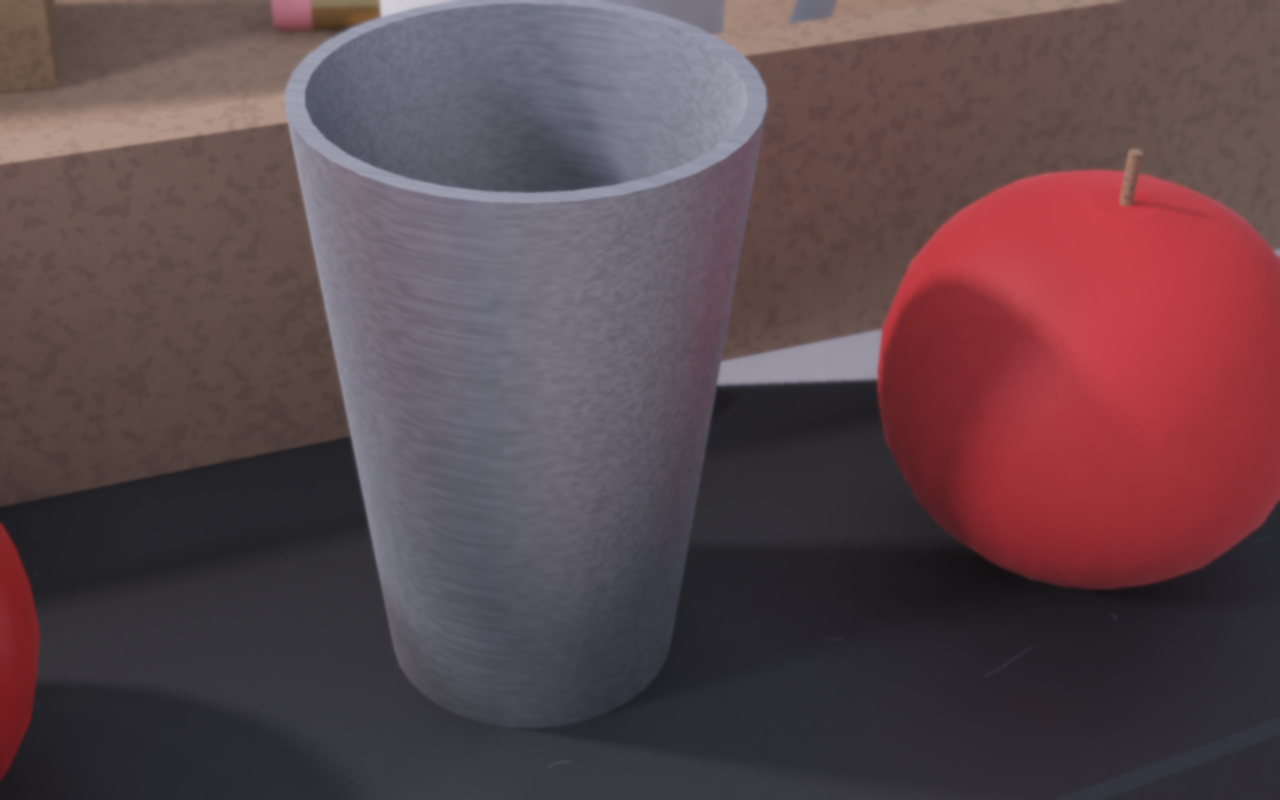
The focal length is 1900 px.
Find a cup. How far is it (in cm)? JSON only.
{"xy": [528, 326], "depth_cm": 27.8}
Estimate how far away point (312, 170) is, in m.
0.28
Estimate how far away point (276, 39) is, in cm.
57.0
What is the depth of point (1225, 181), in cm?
46.4
